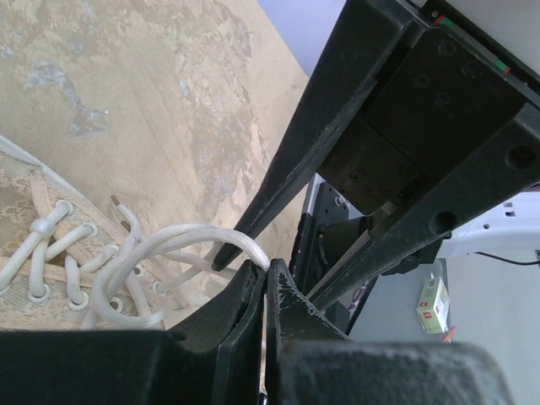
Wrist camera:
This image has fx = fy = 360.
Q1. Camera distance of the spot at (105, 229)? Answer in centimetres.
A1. The spot at (105, 229) sits about 20 centimetres away.

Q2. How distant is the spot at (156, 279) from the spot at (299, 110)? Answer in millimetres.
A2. roughly 125 millimetres

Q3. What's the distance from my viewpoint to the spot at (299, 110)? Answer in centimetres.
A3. The depth is 14 centimetres.

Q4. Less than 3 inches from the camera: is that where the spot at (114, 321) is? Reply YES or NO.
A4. NO

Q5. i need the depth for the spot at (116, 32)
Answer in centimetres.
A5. The camera is 31 centimetres from the spot at (116, 32).

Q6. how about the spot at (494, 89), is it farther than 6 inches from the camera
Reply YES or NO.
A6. NO

